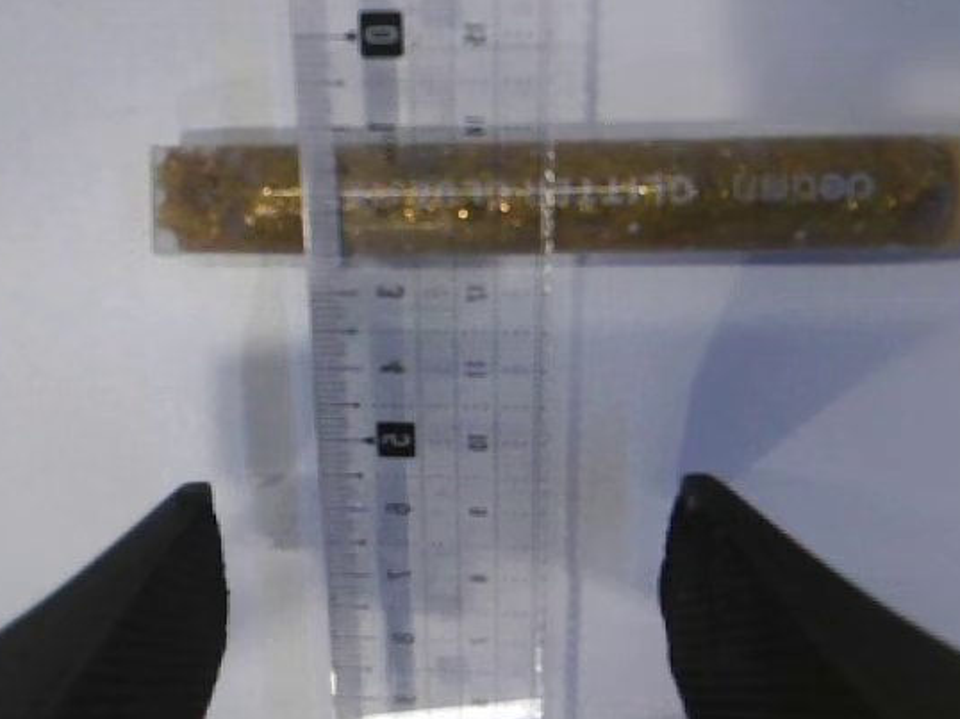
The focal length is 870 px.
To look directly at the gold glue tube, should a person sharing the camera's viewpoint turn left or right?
Right.

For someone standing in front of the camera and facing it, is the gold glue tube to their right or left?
Left.

